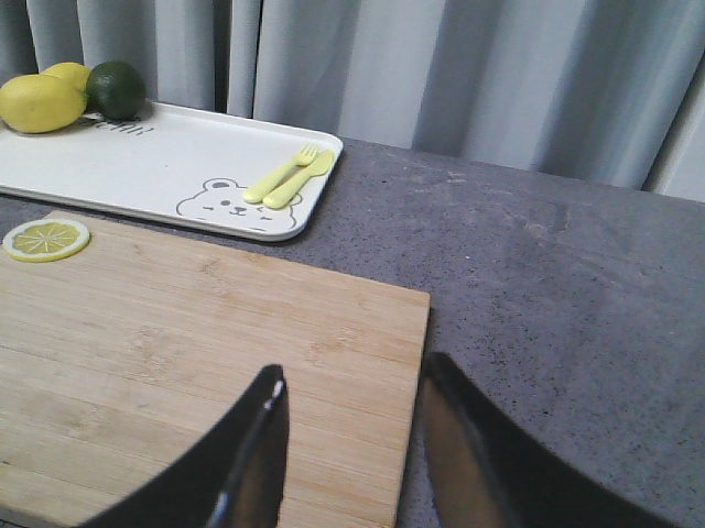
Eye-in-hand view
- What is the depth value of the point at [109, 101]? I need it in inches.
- 25.1 in
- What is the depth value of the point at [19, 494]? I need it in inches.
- 10.1 in
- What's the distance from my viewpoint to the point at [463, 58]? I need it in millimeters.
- 681 mm
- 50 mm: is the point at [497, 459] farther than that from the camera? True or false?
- true
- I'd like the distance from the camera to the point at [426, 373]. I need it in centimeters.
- 10.4 cm
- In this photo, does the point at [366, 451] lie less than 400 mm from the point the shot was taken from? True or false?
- true
